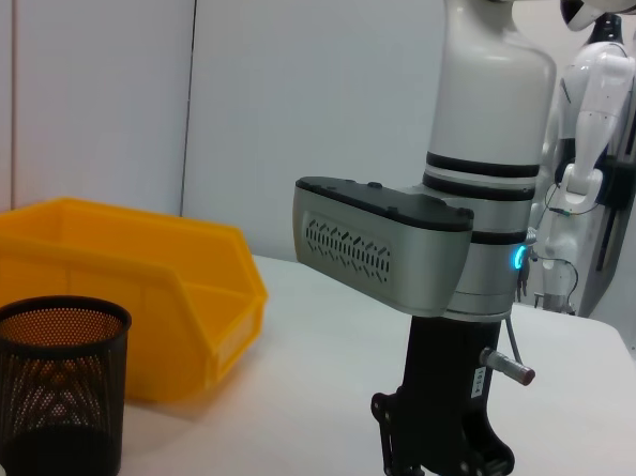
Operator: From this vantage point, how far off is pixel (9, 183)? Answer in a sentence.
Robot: The camera is 22.3 in from pixel (9, 183).
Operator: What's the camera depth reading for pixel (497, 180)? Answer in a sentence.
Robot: That's 12.4 in.
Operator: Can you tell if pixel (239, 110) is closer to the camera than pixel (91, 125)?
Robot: no
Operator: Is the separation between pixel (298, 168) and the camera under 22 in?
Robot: no
